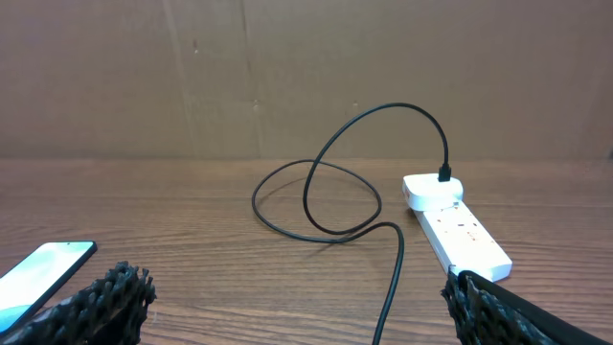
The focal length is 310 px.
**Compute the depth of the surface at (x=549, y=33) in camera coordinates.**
48.8 centimeters

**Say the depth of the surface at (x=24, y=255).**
40.2 centimeters

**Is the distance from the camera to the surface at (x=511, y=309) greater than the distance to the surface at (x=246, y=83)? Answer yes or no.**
No

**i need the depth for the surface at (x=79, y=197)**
53.5 centimeters

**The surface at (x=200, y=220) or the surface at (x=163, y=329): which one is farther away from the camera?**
The surface at (x=200, y=220)

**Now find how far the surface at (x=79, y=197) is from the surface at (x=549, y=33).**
82.5 centimeters

